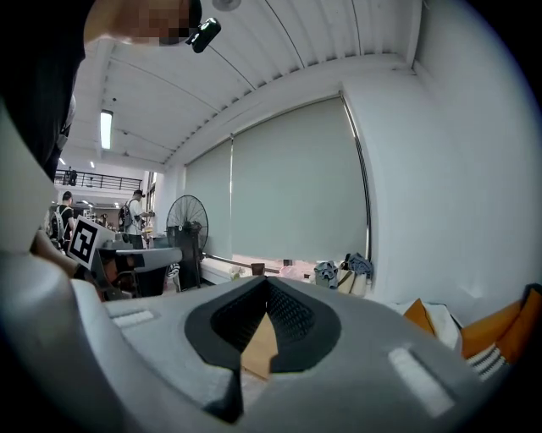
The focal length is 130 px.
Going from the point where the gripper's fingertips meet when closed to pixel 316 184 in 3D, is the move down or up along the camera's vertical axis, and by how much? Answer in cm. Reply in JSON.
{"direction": "up", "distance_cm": 36.7}

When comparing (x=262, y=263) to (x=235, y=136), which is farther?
(x=235, y=136)

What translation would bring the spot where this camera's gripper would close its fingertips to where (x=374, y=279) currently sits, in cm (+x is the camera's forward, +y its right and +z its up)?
(73.5, 87.1, -48.6)

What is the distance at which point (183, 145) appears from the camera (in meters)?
2.215

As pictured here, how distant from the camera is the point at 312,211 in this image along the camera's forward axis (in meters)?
1.283

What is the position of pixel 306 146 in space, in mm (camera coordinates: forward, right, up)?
(1306, 384, 763)

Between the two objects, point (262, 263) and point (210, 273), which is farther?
point (210, 273)

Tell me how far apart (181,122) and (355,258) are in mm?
3060

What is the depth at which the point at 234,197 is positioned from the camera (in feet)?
5.900

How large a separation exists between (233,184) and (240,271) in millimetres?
1286

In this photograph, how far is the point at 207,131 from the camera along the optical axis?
1783mm

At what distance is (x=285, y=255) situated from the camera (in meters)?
1.422

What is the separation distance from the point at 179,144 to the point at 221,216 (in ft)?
6.539

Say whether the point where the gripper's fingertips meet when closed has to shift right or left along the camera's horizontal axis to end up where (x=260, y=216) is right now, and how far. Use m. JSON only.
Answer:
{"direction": "left", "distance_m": 0.131}

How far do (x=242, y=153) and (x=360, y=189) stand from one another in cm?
156.4

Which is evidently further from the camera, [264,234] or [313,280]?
[264,234]

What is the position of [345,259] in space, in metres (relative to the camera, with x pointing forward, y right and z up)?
(1.114, 0.712, -0.426)

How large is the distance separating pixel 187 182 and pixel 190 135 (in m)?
0.990

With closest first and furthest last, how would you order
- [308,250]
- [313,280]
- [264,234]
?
[313,280] < [308,250] < [264,234]

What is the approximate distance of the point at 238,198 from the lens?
69.11 inches

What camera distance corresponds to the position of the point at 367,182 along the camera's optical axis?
102.1 centimetres

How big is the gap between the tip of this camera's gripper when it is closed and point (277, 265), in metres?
1.482

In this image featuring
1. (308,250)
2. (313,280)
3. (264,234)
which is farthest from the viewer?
(264,234)

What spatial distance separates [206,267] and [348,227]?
6.750 feet

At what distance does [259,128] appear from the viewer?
160.0 centimetres

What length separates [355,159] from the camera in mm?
1073

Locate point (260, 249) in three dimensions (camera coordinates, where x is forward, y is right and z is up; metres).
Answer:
(1.581, -0.140, -0.425)
